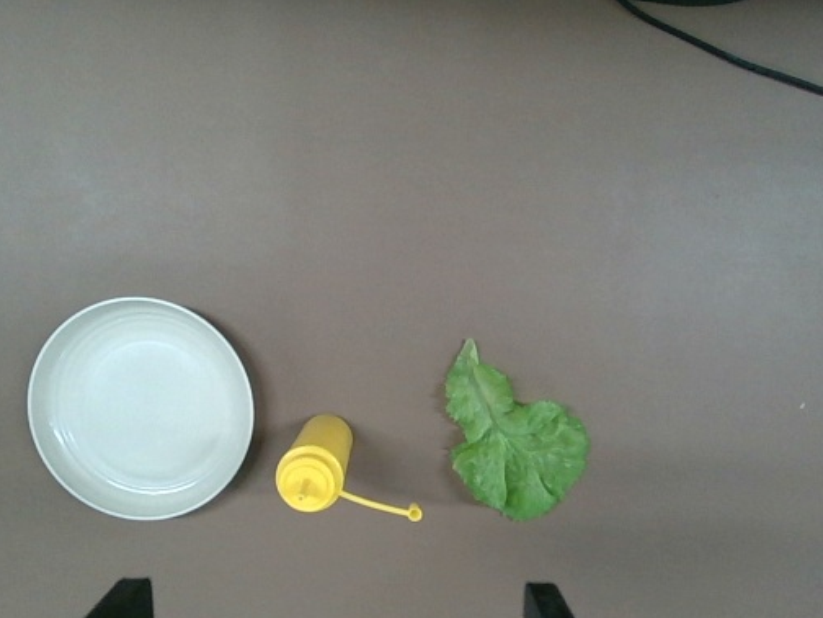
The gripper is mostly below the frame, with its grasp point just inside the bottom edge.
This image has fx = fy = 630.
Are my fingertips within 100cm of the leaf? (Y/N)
Y.
